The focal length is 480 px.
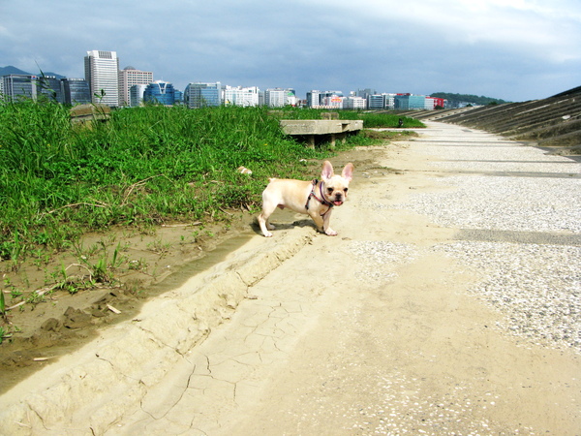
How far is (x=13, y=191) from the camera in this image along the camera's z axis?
504 centimetres

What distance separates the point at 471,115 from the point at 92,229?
4323 cm

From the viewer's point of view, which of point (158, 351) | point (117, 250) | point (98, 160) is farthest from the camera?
point (98, 160)

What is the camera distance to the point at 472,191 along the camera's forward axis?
7113mm

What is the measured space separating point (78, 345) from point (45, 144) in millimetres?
4729

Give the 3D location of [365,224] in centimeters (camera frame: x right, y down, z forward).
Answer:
(81, 7, 516)

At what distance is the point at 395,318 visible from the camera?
2.92 m

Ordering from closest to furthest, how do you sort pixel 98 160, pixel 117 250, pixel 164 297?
pixel 164 297 → pixel 117 250 → pixel 98 160

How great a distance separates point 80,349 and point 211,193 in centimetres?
344

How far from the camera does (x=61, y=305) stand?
2969 millimetres

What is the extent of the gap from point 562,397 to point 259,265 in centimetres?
217

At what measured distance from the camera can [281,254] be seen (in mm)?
4043

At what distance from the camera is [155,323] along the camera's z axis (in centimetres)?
260

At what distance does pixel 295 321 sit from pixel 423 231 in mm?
2435

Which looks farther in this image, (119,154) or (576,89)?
(576,89)

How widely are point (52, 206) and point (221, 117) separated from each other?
16.9ft

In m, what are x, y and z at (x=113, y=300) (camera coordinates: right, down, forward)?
(-1.10, 0.52, 2.96)

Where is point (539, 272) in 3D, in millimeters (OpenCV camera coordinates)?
(1888, 414, 3607)

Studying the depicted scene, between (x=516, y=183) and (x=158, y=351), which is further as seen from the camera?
(x=516, y=183)

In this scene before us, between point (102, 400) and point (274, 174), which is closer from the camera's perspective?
point (102, 400)

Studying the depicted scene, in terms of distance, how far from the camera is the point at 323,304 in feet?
10.3

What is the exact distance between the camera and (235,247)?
430 centimetres

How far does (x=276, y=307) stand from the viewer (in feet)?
10.2
